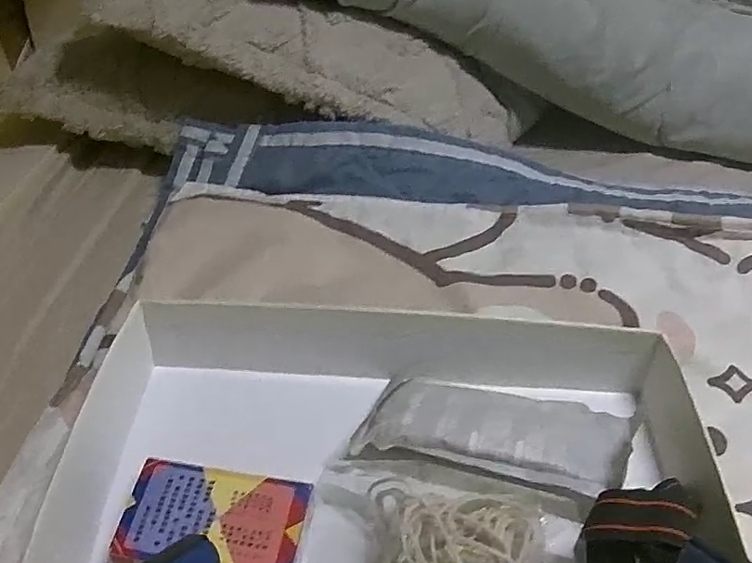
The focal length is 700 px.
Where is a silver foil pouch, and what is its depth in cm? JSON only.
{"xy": [498, 437], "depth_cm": 36.1}
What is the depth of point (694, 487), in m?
0.35
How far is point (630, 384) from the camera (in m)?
0.43
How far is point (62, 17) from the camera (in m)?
0.78
